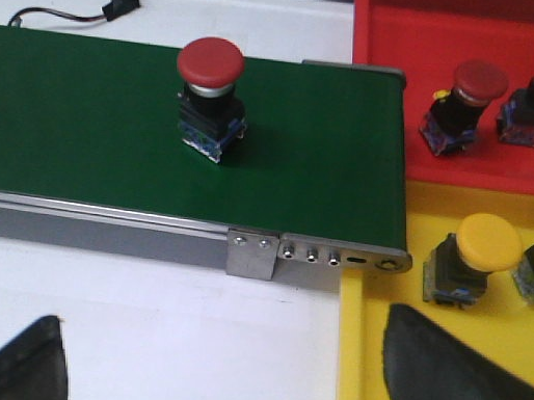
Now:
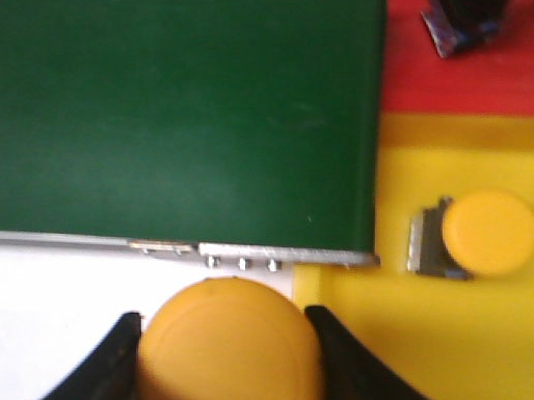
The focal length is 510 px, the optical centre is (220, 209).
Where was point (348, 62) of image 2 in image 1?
[382, 133]
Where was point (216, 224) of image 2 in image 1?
[291, 224]
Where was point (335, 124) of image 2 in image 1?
[375, 167]
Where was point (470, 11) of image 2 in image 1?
[456, 121]
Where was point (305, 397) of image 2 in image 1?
moved
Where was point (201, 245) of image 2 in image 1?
[282, 234]
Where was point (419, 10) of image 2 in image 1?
[418, 127]
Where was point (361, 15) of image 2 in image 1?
[388, 107]
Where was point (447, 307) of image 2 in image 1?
[456, 329]
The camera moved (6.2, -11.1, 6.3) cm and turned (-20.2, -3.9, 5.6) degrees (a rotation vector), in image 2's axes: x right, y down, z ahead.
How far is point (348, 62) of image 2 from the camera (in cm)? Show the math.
Same point in image 1: (382, 133)
Lens distortion: small
With the camera's turn undone = (382, 133) rotated by (20.2, 3.9, -5.6) degrees = (427, -96)
Shift in y = -96 - 62 = -158 px
Pixels from centre = -96 - 209 = -305 px
Depth = (focal length · move down - pixels from centre · move ahead) / shift = (510 · (-11.1) - (-305) · 6.3) / (-158) = (-5661 - (-1921.5)) / (-158) = -3739.5 / (-158) = 23.7 cm
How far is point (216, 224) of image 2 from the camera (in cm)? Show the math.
Same point in image 1: (291, 224)
Lens distortion: small
With the camera's turn undone = (291, 224) rotated by (20.2, 3.9, -5.6) degrees = (324, 28)
Shift in y = 28 - 224 = -196 px
Pixels from centre = 28 - 209 = -181 px
Depth = (focal length · move down - pixels from centre · move ahead) / shift = (510 · (-11.1) - (-181) · 6.3) / (-196) = (-5661 - (-1140.3)) / (-196) = -4520.7 / (-196) = 23.1 cm
